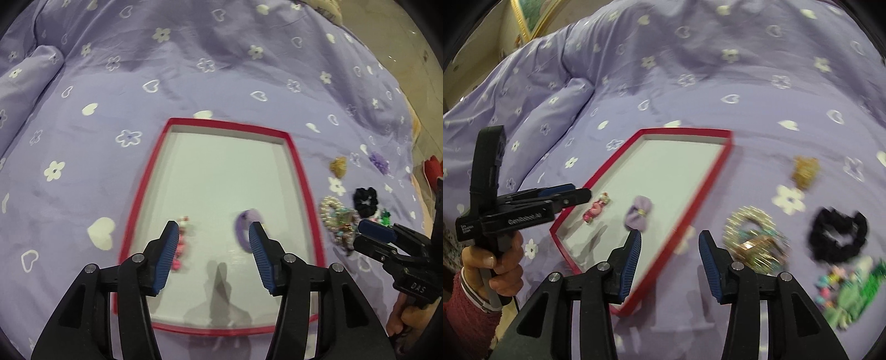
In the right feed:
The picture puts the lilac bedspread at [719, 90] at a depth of 33.6 cm.
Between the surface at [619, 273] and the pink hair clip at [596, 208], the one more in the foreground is the surface at [619, 273].
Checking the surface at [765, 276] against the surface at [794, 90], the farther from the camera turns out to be the surface at [794, 90].
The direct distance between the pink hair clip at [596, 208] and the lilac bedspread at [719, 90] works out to 36.1 cm.
